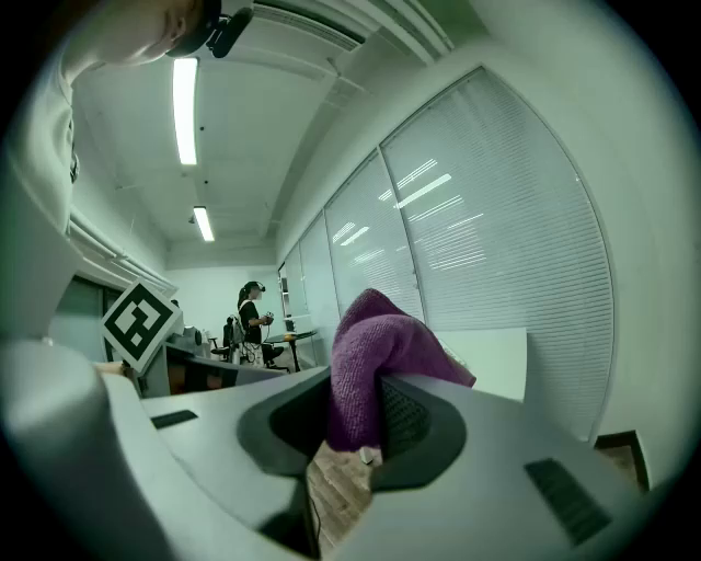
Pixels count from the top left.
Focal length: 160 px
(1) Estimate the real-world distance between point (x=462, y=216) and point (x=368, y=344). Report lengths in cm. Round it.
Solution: about 105 centimetres
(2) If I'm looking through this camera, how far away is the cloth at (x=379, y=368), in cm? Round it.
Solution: about 9 centimetres
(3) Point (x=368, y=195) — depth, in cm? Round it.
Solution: about 144 centimetres
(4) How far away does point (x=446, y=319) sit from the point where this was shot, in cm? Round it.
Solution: about 95 centimetres
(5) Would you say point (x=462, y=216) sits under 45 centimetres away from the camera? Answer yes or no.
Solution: no
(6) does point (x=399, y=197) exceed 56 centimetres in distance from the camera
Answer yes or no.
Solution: yes
